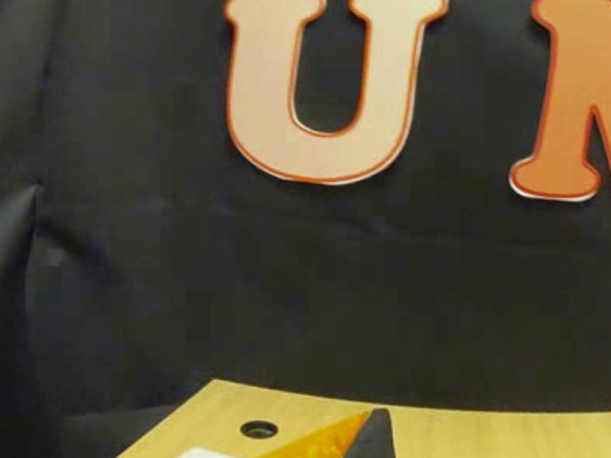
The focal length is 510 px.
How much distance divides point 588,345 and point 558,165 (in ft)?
1.047

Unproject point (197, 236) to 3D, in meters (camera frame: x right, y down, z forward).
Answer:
(-0.176, 0.013, 0.788)

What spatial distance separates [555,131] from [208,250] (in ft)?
1.819

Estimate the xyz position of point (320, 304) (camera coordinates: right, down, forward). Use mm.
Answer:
(19, 128, 751)

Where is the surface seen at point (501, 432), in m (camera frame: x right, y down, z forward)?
(0.278, 0.370, 0.682)

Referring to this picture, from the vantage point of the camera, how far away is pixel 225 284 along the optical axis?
79.2 centimetres

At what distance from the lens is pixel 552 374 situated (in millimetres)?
669

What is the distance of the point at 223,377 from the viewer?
2.773 ft

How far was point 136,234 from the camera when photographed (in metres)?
0.780

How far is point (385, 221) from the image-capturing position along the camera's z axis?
691mm

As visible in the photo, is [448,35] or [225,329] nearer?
[448,35]

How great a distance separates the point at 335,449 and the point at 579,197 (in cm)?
59.6

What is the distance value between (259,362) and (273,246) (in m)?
0.226

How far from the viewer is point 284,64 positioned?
26.88 inches

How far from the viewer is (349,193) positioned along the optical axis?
697 mm

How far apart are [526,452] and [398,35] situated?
27.74 inches

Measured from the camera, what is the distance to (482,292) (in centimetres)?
67.1

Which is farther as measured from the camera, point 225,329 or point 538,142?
point 225,329

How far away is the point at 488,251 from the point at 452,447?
1.116 ft

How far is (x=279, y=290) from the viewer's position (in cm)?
76.6
